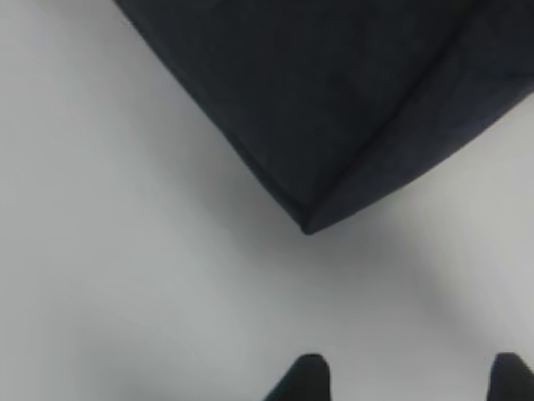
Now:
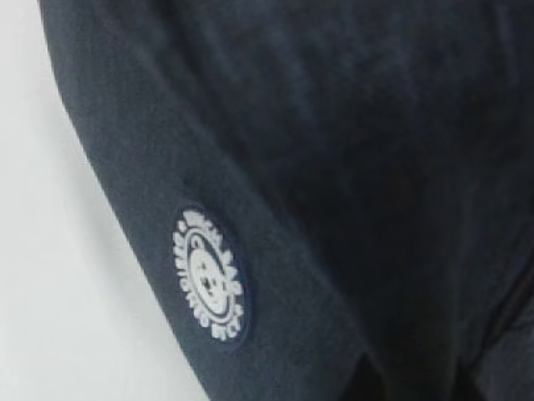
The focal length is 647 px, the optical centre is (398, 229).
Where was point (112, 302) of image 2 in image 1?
[42, 2]
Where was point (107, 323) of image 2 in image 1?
[42, 25]
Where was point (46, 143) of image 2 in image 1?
out of view
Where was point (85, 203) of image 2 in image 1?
out of view
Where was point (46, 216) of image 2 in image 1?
out of view
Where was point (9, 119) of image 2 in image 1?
out of view
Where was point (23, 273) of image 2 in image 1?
out of view
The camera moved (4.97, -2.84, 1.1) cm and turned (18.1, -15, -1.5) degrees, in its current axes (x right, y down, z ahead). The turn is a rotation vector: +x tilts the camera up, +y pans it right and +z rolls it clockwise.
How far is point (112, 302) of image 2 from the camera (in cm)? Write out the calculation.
Match in image 1: (42, 2)
Lens distortion: small
Corrected for the turn = (42, 2) rotated by (-18.1, 15, 1.5) degrees = (255, 221)
Disparity in x = 255 − 112 = 143 px
Pixels from centre = 255 − 398 = -143 px
Depth = (focal length × move right − pixels from centre × move ahead) / disparity = (647 × 4.97 − (-143) × 1.1) / 143 = (3215.59 − (-157.3)) / 143 = 3372.89 / 143 = 23.6 cm
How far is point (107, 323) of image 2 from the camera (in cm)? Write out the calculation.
Match in image 1: (42, 25)
Lens distortion: small
Corrected for the turn = (42, 25) rotated by (-18.1, 15, 1.5) degrees = (252, 240)
Disparity in x = 252 − 107 = 145 px
Pixels from centre = 252 − 398 = -146 px
Depth = (focal length × move right − pixels from centre × move ahead) / disparity = (647 × 4.97 − (-146) × 1.1) / 145 = (3215.59 − (-160.6)) / 145 = 3376.19 / 145 = 23.3 cm
